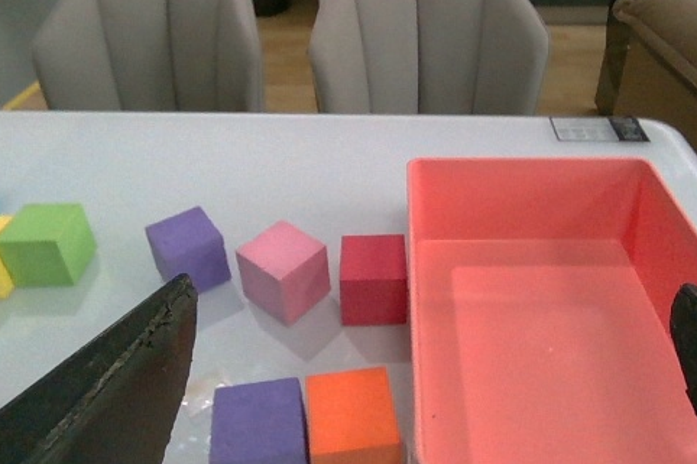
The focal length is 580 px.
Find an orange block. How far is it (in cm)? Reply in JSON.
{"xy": [355, 443], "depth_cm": 37.3}
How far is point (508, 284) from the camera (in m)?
0.573
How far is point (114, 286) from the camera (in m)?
0.580
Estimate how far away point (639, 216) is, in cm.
58.0
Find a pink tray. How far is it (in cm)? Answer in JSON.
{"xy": [551, 265], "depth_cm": 59.5}
